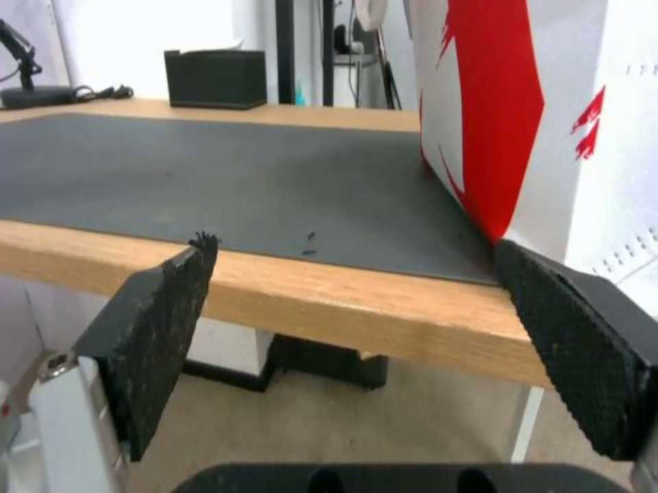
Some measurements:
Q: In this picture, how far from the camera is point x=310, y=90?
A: 141.8 centimeters
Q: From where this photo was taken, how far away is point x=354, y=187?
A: 36.6 centimeters
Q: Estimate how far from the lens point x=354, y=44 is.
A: 201.7 centimeters
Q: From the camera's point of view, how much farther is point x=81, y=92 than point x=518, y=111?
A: 78.5 centimeters
